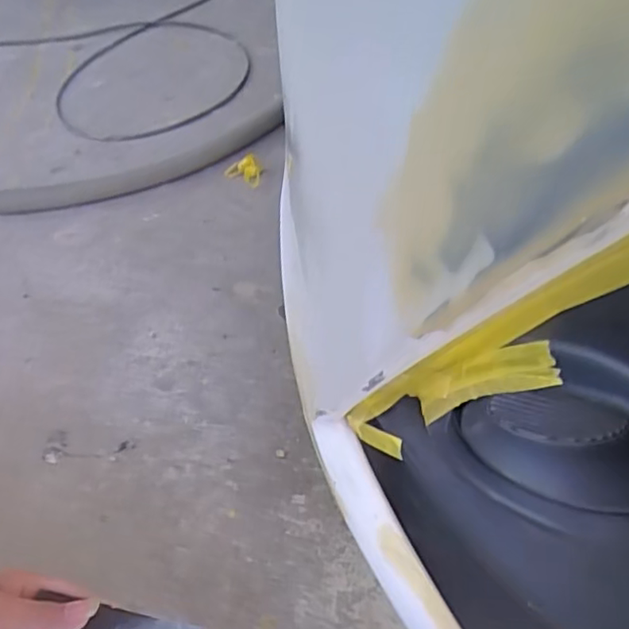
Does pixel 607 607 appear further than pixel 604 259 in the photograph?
Yes

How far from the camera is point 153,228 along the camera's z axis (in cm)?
81.6

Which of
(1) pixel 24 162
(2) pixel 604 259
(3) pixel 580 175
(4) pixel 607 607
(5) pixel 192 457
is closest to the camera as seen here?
(3) pixel 580 175

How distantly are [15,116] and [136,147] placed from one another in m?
0.226

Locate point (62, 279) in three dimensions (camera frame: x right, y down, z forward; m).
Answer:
(-0.325, -0.044, 0.759)

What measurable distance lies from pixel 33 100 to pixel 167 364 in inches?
23.88

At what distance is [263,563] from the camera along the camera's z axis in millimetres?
548

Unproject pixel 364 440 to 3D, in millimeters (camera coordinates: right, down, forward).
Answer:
(25, 67, 332)

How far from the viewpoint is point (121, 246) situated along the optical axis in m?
0.793

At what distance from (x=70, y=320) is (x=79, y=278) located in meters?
0.077

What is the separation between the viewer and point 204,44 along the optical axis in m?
1.126

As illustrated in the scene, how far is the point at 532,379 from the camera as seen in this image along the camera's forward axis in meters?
0.214

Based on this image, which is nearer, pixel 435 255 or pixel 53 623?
pixel 435 255

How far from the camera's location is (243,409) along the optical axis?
0.644m

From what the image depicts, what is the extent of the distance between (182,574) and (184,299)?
32.6 cm

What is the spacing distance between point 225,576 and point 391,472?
0.291 m

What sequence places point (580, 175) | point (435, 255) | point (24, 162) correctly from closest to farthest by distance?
point (580, 175) → point (435, 255) → point (24, 162)

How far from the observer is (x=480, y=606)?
28.7 centimetres

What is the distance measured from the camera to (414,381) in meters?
0.268

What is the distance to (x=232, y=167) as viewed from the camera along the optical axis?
0.889 m

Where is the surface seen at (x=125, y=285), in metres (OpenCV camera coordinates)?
(-0.238, -0.036, 0.749)

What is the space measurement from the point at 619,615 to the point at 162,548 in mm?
404
